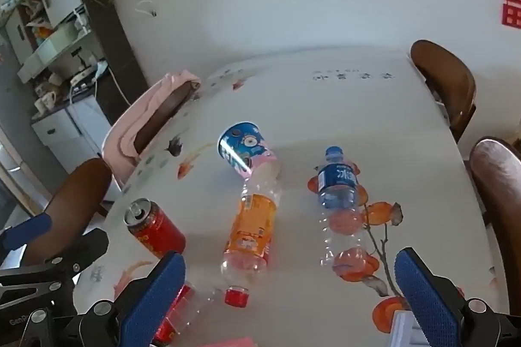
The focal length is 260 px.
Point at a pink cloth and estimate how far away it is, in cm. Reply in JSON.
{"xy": [120, 154], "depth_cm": 64.4}
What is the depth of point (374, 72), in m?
0.736
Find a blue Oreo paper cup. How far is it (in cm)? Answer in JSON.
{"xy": [242, 145], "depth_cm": 47.1}
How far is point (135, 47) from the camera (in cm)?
101.5
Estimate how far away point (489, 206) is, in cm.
38.9
